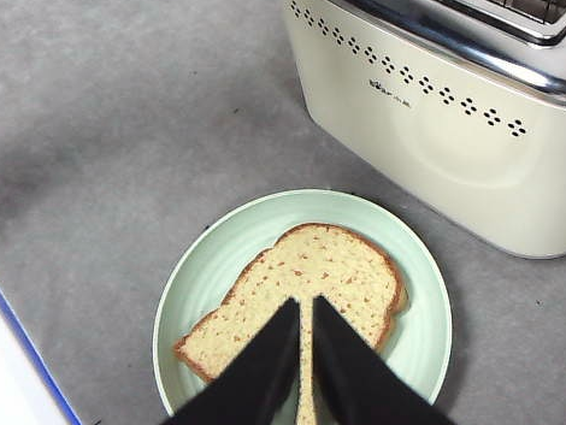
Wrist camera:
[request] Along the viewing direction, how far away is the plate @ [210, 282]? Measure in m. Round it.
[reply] Depth: 0.41m.
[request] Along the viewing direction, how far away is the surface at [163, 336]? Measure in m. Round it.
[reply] Depth: 0.38m.
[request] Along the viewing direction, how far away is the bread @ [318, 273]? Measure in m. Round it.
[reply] Depth: 0.39m.
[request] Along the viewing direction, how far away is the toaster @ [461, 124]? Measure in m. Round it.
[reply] Depth: 0.29m.
